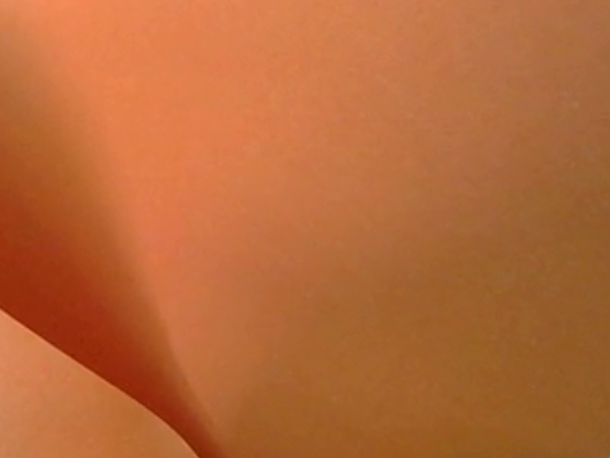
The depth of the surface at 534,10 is 2.8 inches.
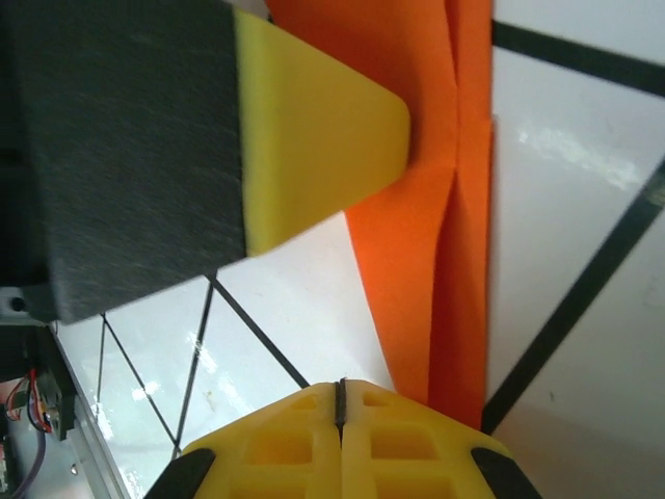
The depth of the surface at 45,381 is 14.2 inches.
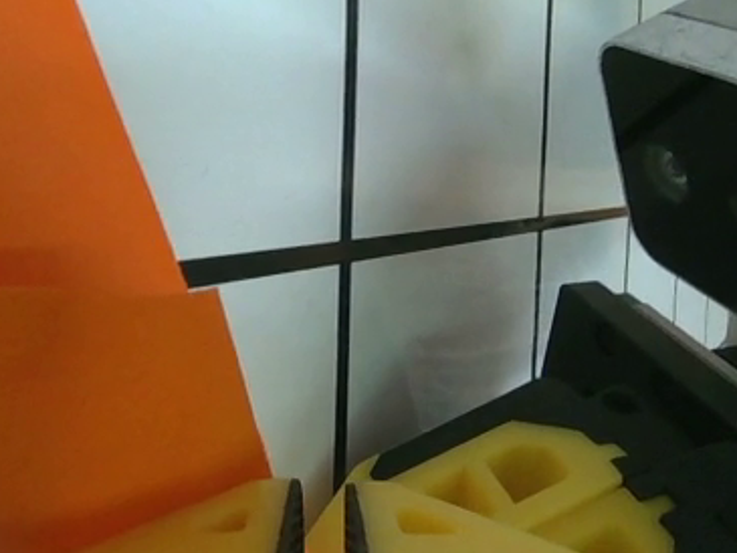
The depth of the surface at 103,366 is 3.6 inches.
